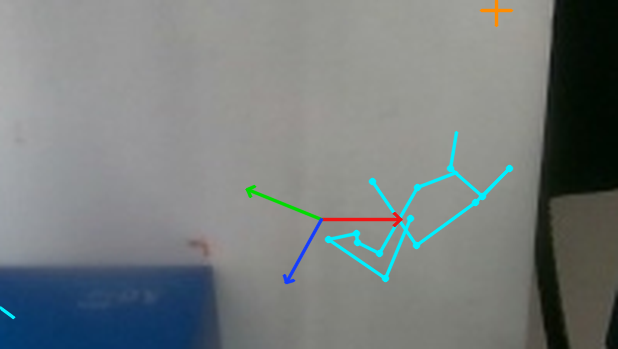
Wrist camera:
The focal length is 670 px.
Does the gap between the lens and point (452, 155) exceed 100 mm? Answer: Yes
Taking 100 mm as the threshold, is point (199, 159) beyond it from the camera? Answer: Yes
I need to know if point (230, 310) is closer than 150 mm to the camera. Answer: No
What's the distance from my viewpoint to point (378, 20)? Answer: Approximately 272 mm
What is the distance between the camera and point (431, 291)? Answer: Approximately 314 mm
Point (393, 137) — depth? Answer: Approximately 288 mm
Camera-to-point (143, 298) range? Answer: Approximately 281 mm
